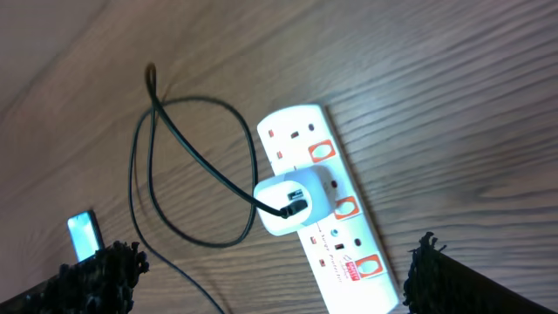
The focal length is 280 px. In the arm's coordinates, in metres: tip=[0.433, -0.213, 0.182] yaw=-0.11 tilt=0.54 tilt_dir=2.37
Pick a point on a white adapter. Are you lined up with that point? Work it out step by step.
White adapter: pixel (301, 184)
Going straight down, the gripper lands at: (362, 174)
Offset right in the picture ≈ -0.039 m
Offset up in the picture ≈ -0.003 m
Picture right, in the arm's axes = (cos(yaw), sin(yaw)) = (cos(-0.11), sin(-0.11)) = (0.994, -0.110)
Picture up, in the arm's axes = (-sin(yaw), cos(yaw)) = (0.110, 0.994)
Move = offset right × picture right + offset up × picture up = -0.039 × (0.994, -0.110) + (-0.003) × (0.110, 0.994) = (-0.039, 0.001) m
Target = tip + move = (0.433, -0.213) + (-0.039, 0.001) = (0.394, -0.212) m
Length of the move = √((-0.039)² + 0.001²) = 0.039 m
Lined up (within 0.02 m)? 0.039 ≥ 0.02, so no
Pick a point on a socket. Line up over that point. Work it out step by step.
Socket: pixel (340, 240)
Going straight down, the gripper lands at: (362, 174)
Offset right in the picture ≈ -0.014 m
Offset up in the picture ≈ -0.058 m
Picture right, in the arm's axes = (cos(yaw), sin(yaw)) = (cos(-0.11), sin(-0.11)) = (0.994, -0.110)
Picture up, in the arm's axes = (-sin(yaw), cos(yaw)) = (0.110, 0.994)
Move = offset right × picture right + offset up × picture up = -0.014 × (0.994, -0.110) + (-0.058) × (0.110, 0.994) = (-0.020, -0.056) m
Target = tip + move = (0.433, -0.213) + (-0.020, -0.056) = (0.413, -0.269) m
Length of the move = √((-0.020)² + (-0.056)²) = 0.059 m
Lined up before moving (within 0.02 m)? 0.059 ≥ 0.02, so no
